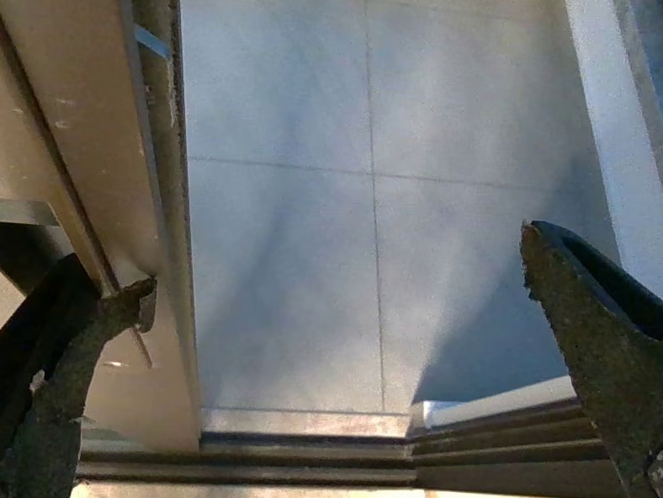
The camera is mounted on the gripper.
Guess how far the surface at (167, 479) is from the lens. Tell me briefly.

105 cm, roughly.

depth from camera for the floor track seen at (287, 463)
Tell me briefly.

About 114 cm from the camera.

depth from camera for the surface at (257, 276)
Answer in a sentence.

The depth is 128 cm.

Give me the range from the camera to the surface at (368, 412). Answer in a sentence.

The camera is 123 cm from the surface at (368, 412).

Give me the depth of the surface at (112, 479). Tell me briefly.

Looks like 103 cm.

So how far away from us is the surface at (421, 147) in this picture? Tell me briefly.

149 cm or so.

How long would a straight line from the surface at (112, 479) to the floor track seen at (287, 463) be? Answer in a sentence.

My estimate is 36 cm.

